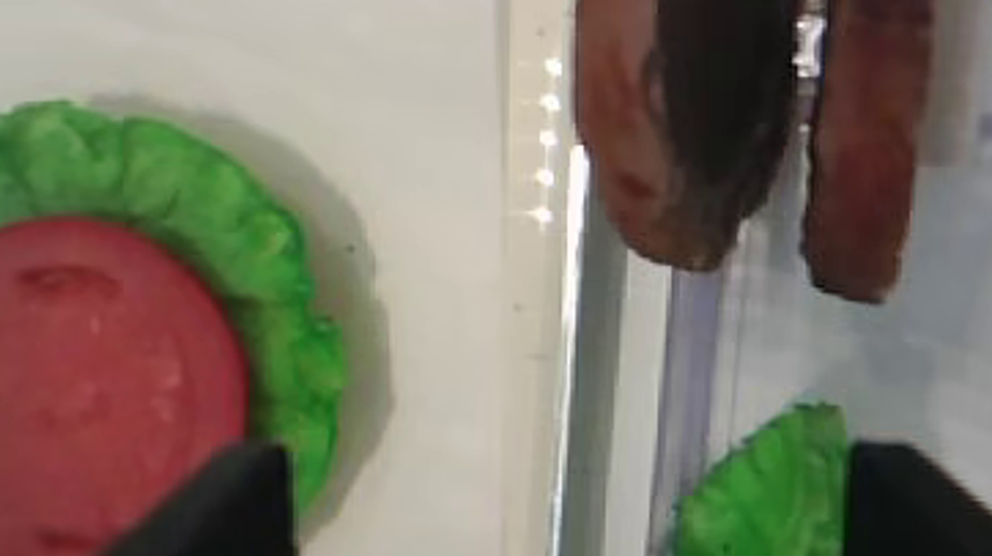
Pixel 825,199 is 3.4 in above the table.
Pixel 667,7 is 3.4 in above the table.
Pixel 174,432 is 1.3 in above the table.
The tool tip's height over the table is 7.0 in.
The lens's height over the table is 11.6 in.
